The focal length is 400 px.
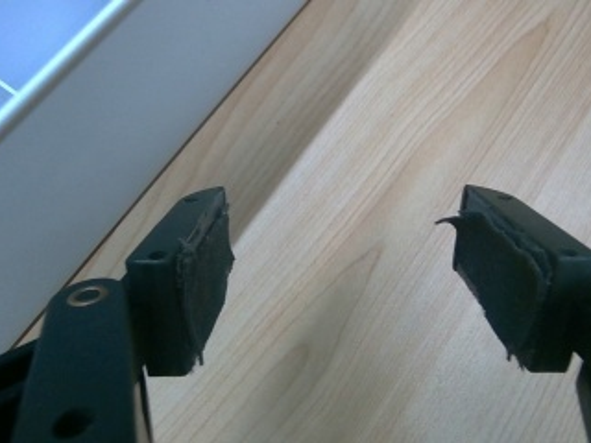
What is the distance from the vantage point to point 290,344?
0.15 meters

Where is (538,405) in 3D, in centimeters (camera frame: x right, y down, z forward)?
(9.0, 6.8, 14.2)

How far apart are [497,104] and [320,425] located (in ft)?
0.51

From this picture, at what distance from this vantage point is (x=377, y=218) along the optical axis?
16.6cm

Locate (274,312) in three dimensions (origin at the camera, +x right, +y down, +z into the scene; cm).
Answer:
(-0.8, 3.6, 15.7)

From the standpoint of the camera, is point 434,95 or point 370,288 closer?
point 370,288

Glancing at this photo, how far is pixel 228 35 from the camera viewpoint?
154 millimetres

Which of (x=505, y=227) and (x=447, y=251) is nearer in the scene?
(x=505, y=227)

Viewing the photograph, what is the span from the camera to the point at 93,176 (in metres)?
0.14

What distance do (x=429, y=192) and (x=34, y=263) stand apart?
0.490 feet

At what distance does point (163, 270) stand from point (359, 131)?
127mm

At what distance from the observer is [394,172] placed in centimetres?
17.2

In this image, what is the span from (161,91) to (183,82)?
11mm

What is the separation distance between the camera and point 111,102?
0.12 m

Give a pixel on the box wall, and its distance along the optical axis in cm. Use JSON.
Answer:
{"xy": [45, 174], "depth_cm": 11.7}

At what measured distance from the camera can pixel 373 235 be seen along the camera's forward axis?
0.538 feet

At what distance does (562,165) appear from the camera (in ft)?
0.55

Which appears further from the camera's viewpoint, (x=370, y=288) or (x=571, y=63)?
(x=571, y=63)
